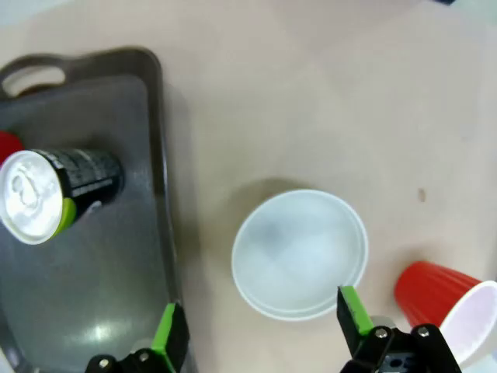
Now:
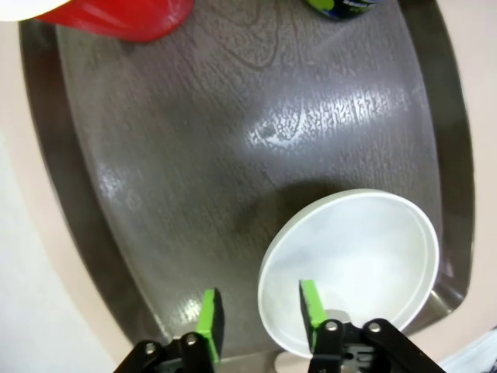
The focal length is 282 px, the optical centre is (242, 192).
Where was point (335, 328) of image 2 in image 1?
on the gripper
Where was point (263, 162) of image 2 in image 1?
[40, 287]
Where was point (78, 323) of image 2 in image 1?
out of view
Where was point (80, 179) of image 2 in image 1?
out of view
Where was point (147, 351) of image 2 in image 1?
on the gripper
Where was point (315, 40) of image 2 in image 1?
hidden
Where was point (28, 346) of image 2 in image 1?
out of view
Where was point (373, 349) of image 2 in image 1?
on the gripper
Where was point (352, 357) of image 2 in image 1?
on the gripper
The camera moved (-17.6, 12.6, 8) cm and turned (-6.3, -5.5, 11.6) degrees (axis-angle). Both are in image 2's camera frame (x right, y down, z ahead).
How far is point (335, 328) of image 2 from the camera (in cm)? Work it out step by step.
Match in image 1: it moves with the camera, so can't triangulate
Depth ≈ 9.9 cm
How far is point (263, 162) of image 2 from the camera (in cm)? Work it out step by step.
Match in image 1: (40, 287)
Lens distortion: too large to triangulate
Depth ≈ 17.3 cm
